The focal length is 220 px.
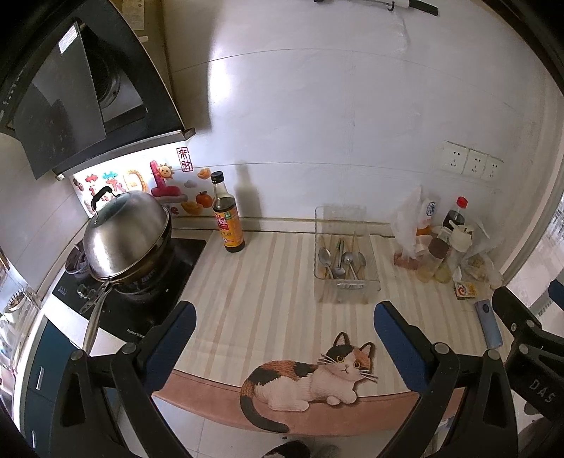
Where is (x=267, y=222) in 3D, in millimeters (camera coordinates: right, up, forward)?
(-56, 53, 696)

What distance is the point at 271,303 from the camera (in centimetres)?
51.8

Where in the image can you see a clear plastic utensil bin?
[347,294]

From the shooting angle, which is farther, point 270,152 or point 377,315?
point 270,152

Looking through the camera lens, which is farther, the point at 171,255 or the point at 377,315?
the point at 171,255

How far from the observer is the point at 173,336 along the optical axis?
84 mm

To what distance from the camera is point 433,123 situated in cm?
39.8

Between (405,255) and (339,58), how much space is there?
0.55 meters

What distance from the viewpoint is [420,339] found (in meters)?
0.07

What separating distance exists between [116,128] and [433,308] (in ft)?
3.27

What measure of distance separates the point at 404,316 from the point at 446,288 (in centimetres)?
18.7

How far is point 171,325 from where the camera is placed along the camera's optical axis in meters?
0.09

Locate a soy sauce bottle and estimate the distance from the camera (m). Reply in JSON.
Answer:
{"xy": [227, 218], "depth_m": 0.563}

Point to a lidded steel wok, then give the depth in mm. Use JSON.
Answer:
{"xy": [124, 234], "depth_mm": 420}

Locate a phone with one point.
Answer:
[488, 328]

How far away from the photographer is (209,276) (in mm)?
585

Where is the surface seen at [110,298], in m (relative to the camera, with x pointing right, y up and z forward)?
(-0.562, -0.191, 0.514)

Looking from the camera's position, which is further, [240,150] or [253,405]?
[240,150]

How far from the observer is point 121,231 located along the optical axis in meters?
0.41

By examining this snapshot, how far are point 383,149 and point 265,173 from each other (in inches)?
12.96

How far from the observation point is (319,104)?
43.1 cm
